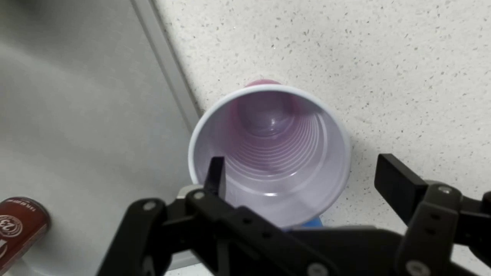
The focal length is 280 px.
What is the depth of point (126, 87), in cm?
26.3
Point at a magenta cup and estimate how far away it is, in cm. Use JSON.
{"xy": [270, 127], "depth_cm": 26.9}
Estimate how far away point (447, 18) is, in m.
0.235
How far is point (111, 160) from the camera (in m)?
0.291
